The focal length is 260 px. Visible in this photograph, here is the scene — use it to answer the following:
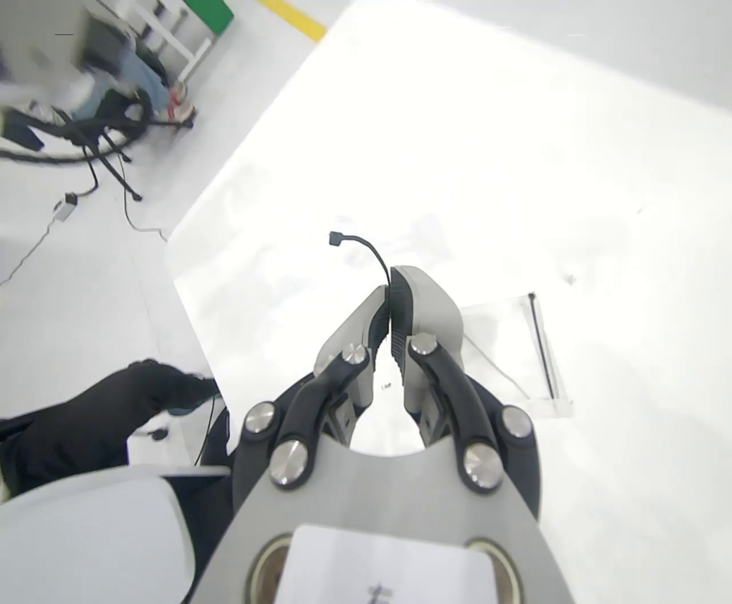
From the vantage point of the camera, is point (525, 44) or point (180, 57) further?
point (180, 57)

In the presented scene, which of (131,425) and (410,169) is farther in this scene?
(131,425)

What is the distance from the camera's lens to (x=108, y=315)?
72.49 inches

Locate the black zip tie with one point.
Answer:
(335,239)

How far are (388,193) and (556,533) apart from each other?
36.0cm

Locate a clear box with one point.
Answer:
(542, 406)

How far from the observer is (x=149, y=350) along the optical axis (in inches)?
63.09

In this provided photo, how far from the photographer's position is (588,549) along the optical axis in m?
0.195

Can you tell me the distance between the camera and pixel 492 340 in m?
0.246

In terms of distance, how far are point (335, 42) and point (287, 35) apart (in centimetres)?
180.2

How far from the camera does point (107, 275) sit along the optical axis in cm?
195.3

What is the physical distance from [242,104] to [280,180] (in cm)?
182.0

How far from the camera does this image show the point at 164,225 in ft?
5.784

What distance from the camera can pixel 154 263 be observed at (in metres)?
1.780

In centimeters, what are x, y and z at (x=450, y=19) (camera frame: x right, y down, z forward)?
(8.4, -34.9, 33.9)

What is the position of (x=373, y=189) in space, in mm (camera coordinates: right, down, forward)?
(-18, -121, 330)

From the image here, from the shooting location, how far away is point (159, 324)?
162.9 cm

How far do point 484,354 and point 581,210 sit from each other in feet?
0.535

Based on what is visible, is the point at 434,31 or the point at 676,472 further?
the point at 434,31
